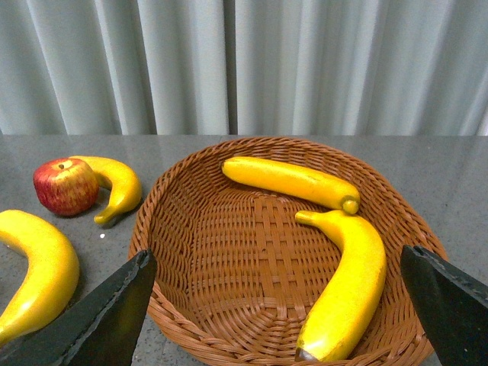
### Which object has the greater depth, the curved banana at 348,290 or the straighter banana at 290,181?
straighter banana

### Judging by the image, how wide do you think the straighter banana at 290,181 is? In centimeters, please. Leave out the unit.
4.0

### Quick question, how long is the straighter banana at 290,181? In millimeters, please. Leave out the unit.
176

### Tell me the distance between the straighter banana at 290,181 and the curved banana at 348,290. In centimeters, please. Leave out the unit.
17.4

